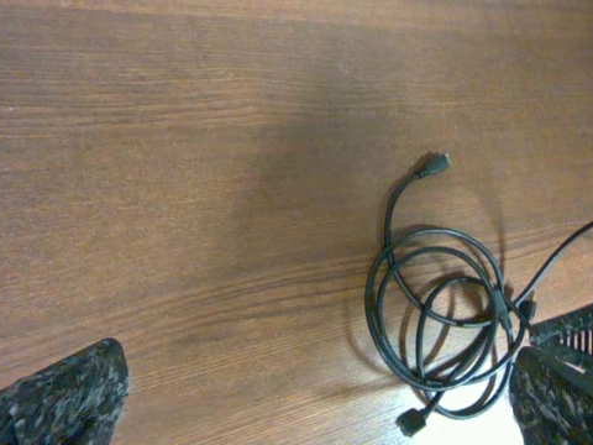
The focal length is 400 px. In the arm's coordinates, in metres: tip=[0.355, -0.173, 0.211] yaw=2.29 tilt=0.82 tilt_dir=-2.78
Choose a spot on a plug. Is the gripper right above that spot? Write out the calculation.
Plug: at (409, 420)
Going straight down, the gripper lands at: (216, 350)
Offset right in the image ≈ 0.131 m
Offset up in the image ≈ -0.046 m
Image right, in the arm's axes = (cos(yaw), sin(yaw)) = (cos(2.29), sin(2.29)) = (-0.659, 0.752)
Image up, in the arm's axes = (-sin(yaw), cos(yaw)) = (-0.752, -0.659)
Move = offset right × image right + offset up × image up = 0.131 × (-0.659, 0.752) + (-0.046) × (-0.752, -0.659) = (-0.052, 0.129) m
Target = tip + move = (0.355, -0.173) + (-0.052, 0.129) = (0.303, -0.044) m
Distance to move = √((-0.052)² + 0.129²) = 0.139 m
Lined up (within 0.02 m)? 0.139 ≥ 0.02, so no
